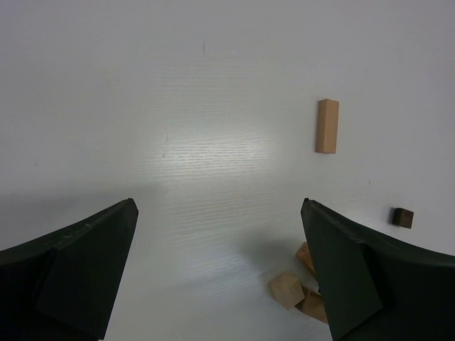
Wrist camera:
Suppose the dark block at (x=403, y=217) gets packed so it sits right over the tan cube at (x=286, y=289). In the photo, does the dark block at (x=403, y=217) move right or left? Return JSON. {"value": "left"}
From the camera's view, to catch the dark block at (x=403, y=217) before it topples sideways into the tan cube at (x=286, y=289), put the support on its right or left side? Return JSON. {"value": "left"}
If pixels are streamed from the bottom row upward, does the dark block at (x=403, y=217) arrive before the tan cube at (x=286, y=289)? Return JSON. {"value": "no"}
